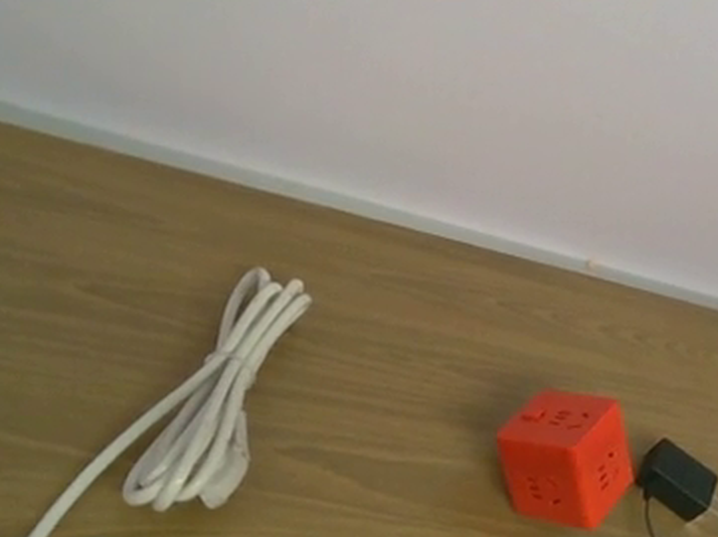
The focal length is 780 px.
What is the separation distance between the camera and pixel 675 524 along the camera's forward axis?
51.8 cm

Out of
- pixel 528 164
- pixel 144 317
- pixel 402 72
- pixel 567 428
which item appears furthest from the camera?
pixel 528 164

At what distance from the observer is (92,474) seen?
420 millimetres

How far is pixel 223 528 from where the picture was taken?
1.400 feet

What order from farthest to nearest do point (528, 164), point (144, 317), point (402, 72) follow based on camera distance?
point (528, 164), point (402, 72), point (144, 317)

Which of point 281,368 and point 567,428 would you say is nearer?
point 567,428

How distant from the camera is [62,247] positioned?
1.697 ft

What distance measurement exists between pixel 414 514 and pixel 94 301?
0.23m

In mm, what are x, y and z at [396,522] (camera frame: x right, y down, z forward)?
(23, 151, 458)

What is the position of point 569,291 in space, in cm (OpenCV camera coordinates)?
(17.9, 1.9, 64.6)

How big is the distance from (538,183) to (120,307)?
0.33m

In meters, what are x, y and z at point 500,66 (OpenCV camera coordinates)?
(0.100, -0.141, 0.546)

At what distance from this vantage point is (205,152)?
0.61m

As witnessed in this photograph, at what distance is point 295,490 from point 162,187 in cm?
24.4

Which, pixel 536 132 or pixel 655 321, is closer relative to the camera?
pixel 536 132

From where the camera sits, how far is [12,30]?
21.48 inches

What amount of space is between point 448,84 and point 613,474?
29.1cm

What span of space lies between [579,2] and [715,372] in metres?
0.34

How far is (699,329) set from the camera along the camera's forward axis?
668 millimetres

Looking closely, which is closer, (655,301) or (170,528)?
(170,528)

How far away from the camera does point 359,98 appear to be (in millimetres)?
572

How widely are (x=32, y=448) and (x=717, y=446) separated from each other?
1.570ft

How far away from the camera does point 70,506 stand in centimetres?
40.9
